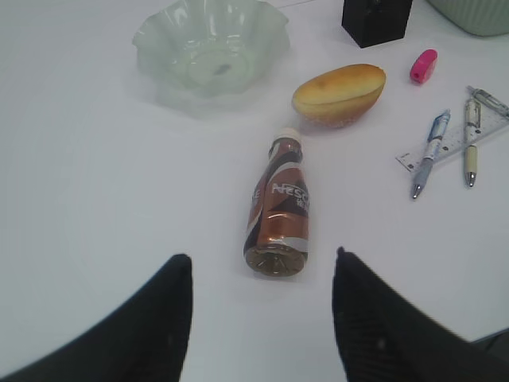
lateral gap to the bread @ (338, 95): right: 9 centimeters
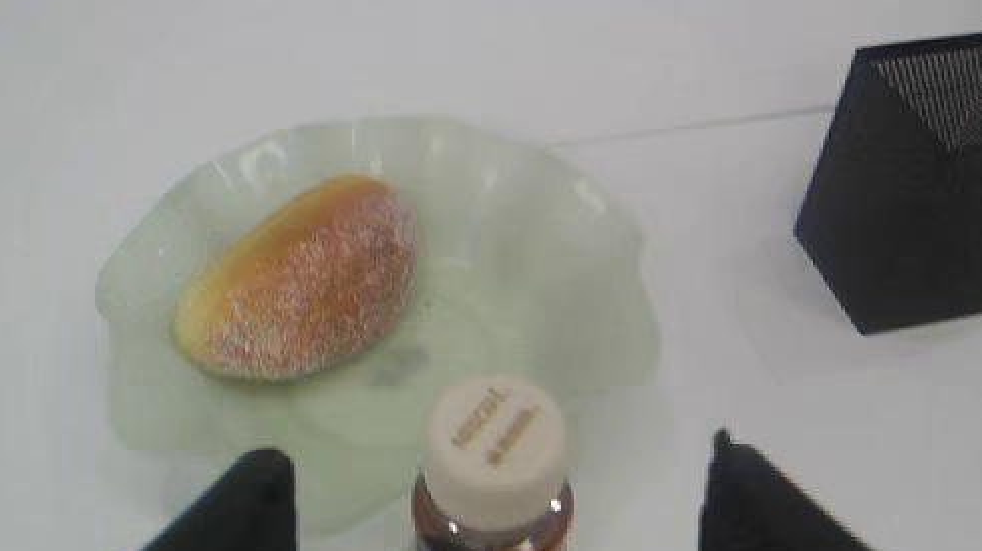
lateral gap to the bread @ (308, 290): left: 7 centimeters
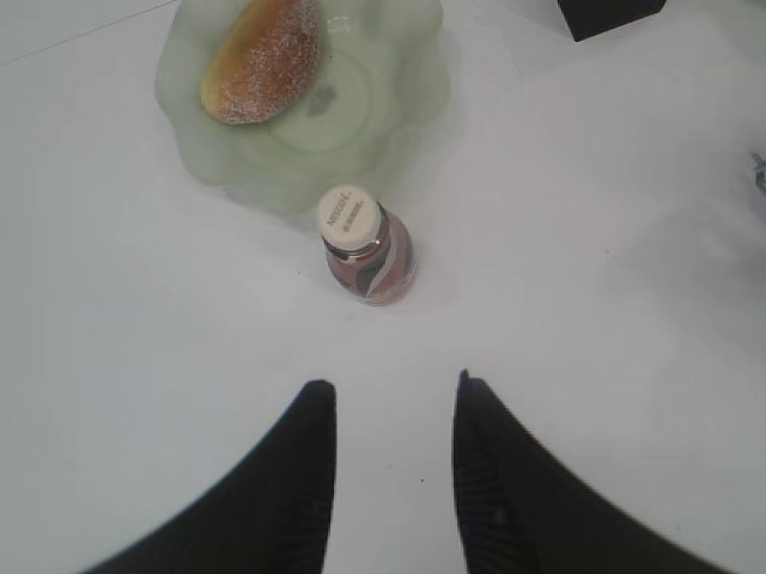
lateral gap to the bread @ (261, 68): left: 9 centimeters
